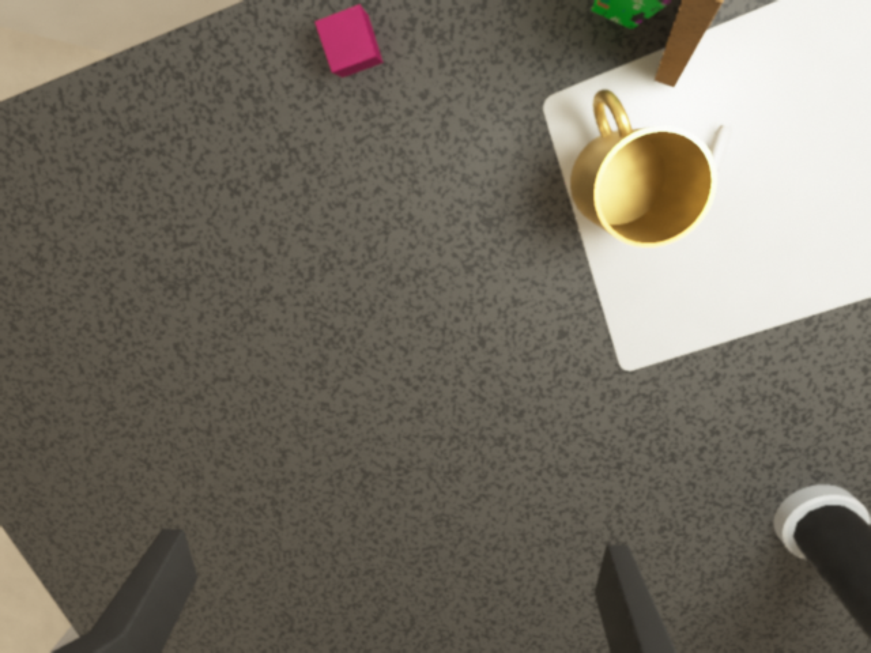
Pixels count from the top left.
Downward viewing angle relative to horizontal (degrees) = 70
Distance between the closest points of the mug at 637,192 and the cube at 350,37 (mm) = 180
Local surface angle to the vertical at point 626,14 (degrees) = 0
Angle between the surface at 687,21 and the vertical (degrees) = 0
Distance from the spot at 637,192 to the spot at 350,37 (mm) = 285
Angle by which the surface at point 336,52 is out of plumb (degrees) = 90
